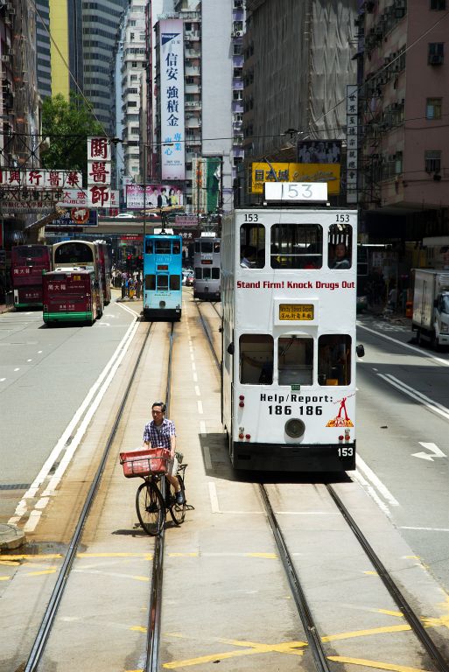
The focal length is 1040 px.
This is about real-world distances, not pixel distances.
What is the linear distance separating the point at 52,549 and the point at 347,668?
570 cm

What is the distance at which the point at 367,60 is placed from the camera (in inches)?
2987

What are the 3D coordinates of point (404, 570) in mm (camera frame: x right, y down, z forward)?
(2276, 2955, 13070)

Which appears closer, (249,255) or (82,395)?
(249,255)

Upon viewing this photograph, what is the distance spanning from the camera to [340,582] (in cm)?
1254

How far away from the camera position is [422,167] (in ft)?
207

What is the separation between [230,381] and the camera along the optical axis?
19.1m

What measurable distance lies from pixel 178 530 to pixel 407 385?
62.4ft

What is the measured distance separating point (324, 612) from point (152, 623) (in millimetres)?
1905

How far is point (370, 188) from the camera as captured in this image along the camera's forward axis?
240ft

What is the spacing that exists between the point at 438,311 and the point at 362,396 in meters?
15.1

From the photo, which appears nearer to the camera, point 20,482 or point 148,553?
point 148,553

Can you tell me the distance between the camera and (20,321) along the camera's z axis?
202ft

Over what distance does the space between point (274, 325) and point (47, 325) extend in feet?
130

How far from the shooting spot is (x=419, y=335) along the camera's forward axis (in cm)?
4722

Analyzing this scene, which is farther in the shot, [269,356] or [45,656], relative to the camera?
[269,356]

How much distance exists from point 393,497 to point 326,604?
19.9 feet

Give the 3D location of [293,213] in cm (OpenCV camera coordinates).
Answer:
(119, -210, 1778)

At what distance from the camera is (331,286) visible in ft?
58.6

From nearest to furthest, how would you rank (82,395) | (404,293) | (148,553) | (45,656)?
(45,656), (148,553), (82,395), (404,293)

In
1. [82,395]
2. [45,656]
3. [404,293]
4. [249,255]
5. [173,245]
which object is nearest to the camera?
[45,656]

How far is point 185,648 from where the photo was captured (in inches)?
401

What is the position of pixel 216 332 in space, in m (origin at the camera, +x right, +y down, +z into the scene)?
(-0.40, -0.20, 52.22)
